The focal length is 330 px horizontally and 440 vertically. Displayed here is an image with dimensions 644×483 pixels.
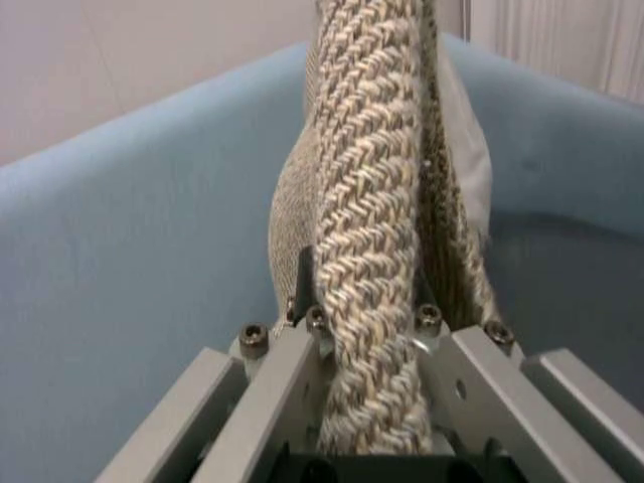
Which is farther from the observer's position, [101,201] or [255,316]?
[255,316]

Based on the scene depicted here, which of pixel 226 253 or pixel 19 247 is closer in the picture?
pixel 19 247

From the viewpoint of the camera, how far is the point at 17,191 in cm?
42.6

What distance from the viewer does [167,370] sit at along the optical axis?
55.6 cm

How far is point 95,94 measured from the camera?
1.787 feet

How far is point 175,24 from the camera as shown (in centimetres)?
59.2

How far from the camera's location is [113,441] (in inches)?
20.24

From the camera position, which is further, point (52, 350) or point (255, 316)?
point (255, 316)

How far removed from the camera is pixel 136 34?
56.0 cm

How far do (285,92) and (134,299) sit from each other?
383 mm

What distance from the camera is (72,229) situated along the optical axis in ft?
1.489

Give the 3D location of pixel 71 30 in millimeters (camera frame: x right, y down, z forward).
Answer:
(-388, -249, 508)

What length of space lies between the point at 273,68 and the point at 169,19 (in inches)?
7.60

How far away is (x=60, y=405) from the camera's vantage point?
0.467 metres

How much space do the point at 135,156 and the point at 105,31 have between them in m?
0.182

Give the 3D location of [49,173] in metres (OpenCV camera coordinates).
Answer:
(-0.370, -0.071, 0.444)

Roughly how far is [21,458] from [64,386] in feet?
0.265
